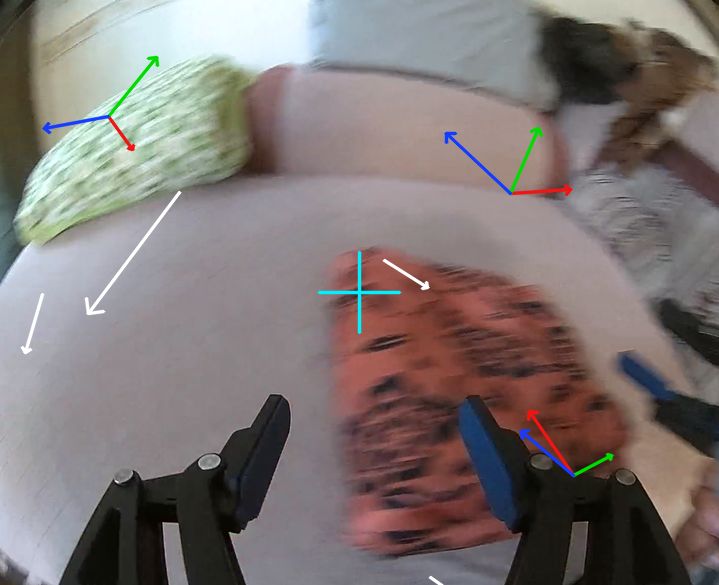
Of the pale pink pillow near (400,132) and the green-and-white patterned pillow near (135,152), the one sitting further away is the pale pink pillow.
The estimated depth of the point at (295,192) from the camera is 517 mm.
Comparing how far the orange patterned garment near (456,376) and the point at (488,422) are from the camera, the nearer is the point at (488,422).
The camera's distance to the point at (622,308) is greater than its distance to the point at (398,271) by 89 mm.
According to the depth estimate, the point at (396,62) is 592 mm from the camera.
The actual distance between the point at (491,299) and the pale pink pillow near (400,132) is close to 466 mm.
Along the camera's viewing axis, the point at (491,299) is 280 mm out.
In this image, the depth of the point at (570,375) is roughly 215 mm.
